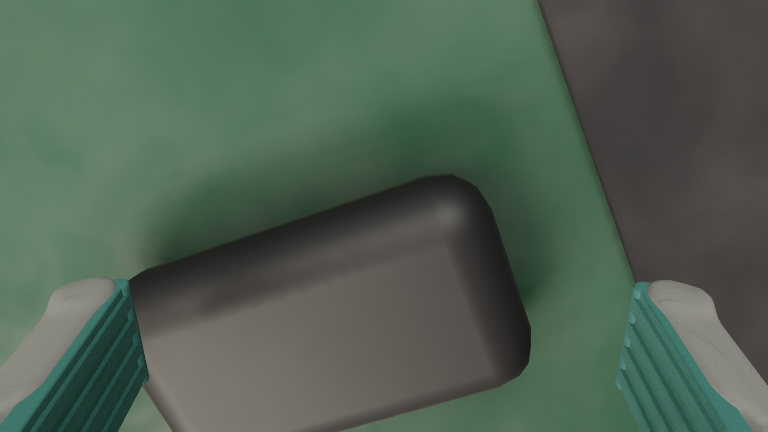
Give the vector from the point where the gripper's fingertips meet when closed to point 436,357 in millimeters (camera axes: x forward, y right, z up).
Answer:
(26, 13, -11)

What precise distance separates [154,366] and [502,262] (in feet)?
0.286

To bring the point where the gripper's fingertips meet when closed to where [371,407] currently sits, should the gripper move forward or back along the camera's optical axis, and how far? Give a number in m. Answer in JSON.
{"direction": "forward", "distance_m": 0.033}

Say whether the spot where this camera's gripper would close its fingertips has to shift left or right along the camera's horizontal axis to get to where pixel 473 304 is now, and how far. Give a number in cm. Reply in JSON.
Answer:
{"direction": "right", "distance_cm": 2.1}

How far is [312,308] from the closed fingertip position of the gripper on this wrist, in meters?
0.025

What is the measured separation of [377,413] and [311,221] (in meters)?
0.052

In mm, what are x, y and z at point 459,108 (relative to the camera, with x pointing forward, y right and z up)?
(159, 18, 25)

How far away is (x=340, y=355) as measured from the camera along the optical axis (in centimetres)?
16.0

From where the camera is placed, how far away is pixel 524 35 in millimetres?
152

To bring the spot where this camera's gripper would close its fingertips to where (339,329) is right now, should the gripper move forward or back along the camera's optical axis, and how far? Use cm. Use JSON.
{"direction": "forward", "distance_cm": 2.2}

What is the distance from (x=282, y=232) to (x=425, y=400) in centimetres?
5.5

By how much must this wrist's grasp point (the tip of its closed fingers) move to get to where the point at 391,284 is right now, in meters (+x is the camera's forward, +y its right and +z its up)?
(0.017, 0.002, 0.007)

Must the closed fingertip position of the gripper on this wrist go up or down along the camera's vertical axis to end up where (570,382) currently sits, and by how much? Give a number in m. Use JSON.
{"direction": "down", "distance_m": 0.026}

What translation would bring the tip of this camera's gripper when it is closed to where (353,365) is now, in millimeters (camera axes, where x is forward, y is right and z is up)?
(27, -7, -13)

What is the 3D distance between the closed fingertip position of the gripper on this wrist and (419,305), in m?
0.021

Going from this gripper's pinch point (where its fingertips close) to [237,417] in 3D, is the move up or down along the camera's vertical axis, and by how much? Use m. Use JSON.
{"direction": "down", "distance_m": 0.028}

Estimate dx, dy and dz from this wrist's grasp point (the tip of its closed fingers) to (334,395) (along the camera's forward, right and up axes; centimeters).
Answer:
(3.1, -1.1, -2.2)

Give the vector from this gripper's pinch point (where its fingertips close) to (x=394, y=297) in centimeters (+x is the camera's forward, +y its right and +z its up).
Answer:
(1.8, 0.3, 0.4)

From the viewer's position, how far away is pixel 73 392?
0.108 meters

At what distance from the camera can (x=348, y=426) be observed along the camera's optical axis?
0.564ft
